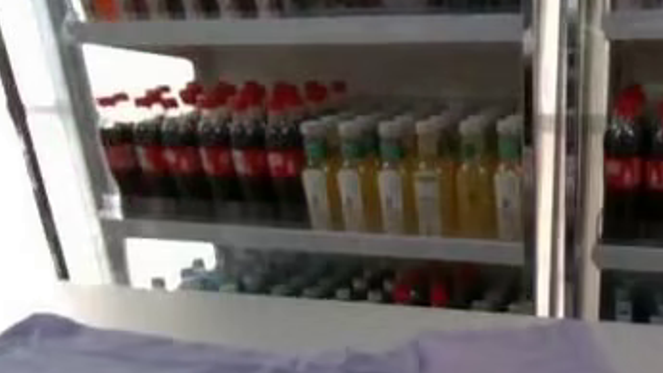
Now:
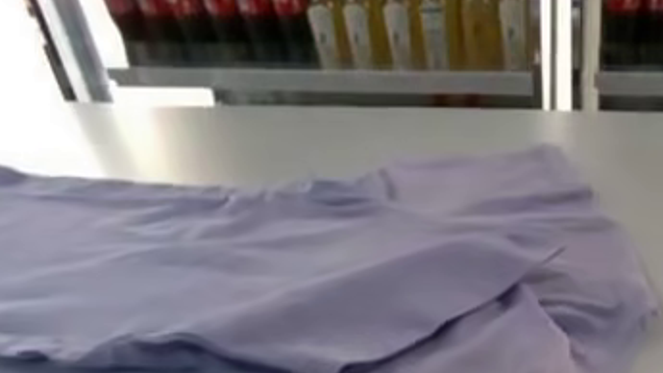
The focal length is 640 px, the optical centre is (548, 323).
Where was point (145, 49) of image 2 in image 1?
[140, 203]
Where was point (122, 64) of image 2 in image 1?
[117, 217]
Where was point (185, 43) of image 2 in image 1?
[180, 199]
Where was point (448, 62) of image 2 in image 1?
[440, 229]
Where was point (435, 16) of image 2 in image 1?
[429, 184]
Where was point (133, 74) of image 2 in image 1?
[130, 226]
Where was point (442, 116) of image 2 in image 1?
[399, 316]
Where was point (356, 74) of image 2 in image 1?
[347, 236]
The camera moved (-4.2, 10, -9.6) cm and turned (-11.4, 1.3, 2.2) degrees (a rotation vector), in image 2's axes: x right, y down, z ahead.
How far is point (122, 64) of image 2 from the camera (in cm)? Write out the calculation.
Match in image 1: (117, 217)
Lens distortion: small
Corrected for the turn = (117, 217) rotated by (11.4, -1.3, -2.2) degrees = (65, 96)
Disparity in x = 65 - 122 = -57 px
Pixels from centre = 65 - 548 = -483 px
Depth = (focal length * move right - pixels from centre * move ahead) / disparity = (640 * (-4.2) - (-483) * (-9.6)) / (-57) = (-2688 - 4636.8) / (-57) = -7324.8 / (-57) = 128.5 cm
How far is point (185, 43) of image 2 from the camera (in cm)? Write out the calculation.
Match in image 1: (180, 199)
Lens distortion: small
Corrected for the turn = (180, 199) rotated by (11.4, -1.3, -2.2) degrees = (130, 73)
Disparity in x = 130 - 185 = -55 px
Pixels from centre = 130 - 548 = -418 px
Depth = (focal length * move right - pixels from centre * move ahead) / disparity = (640 * (-4.2) - (-418) * (-9.6)) / (-55) = (-2688 - 4012.8) / (-55) = -6700.8 / (-55) = 121.8 cm
